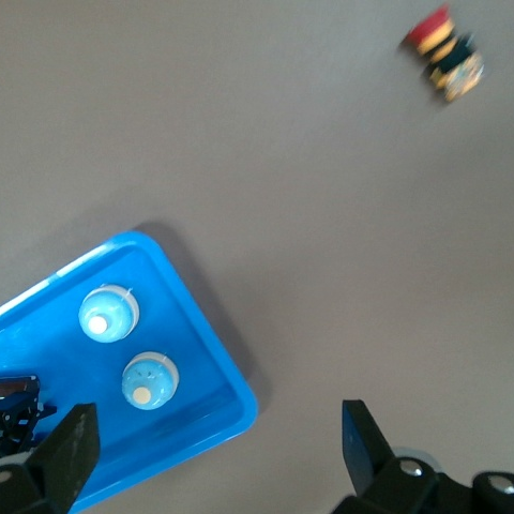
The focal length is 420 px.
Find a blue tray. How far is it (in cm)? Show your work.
Pixel: (32, 336)
Opposite edges: (28, 289), (145, 478)
Size in pixels = √((145 − 28)² + (478 − 289)²) = 222 px
True size ≈ 25.7 cm
Depth = focal length × true size ÷ size in pixels = 420 × 25.7 ÷ 222 = 48.6 cm
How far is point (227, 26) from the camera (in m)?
0.412
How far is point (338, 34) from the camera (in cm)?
40.8
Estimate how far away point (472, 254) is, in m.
0.447
